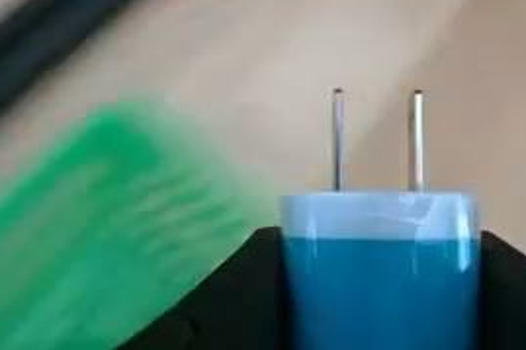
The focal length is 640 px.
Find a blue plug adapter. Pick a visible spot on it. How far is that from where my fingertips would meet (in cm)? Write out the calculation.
Where the fingertips would meet: pixel (369, 257), depth ≈ 11.0 cm
Blue plug adapter: pixel (378, 307), depth ≈ 8.5 cm
Ahead = object depth − fingertip depth = 8.5 − 11.0 = -2.5 cm
Right of the fingertips ≈ -0.1 cm
Down from the fingertips ≈ 0.3 cm
Distance = √(ahead² + right² + down²) = √((-2.5)² + (-0.1)² + 0.3²) = 2.5 cm
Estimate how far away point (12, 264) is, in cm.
19.4
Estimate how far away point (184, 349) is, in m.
0.07
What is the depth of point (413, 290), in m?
0.09
